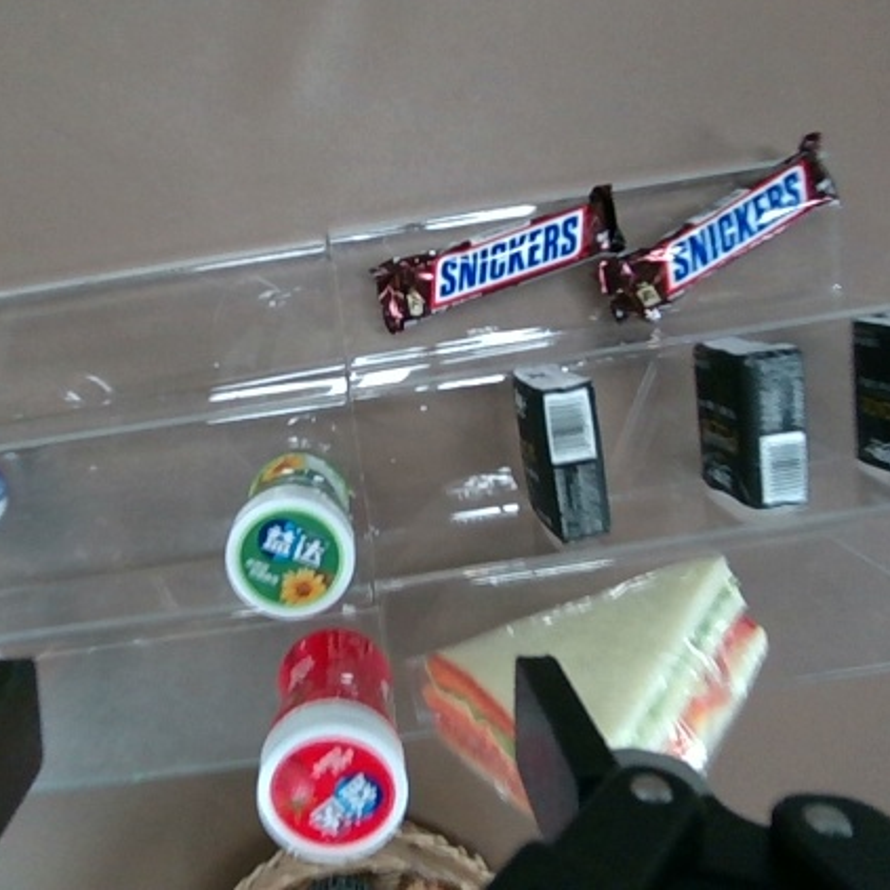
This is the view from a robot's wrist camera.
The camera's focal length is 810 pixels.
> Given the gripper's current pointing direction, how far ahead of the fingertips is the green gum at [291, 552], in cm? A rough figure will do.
~18 centimeters
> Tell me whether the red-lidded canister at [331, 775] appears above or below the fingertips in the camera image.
below
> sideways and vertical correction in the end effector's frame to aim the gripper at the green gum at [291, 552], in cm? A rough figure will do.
left by 1 centimeter, down by 4 centimeters
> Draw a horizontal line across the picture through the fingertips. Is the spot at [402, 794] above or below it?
below
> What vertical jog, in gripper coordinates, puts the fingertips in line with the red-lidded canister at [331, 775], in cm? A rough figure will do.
down by 10 centimeters
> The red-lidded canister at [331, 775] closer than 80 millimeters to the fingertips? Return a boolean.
false
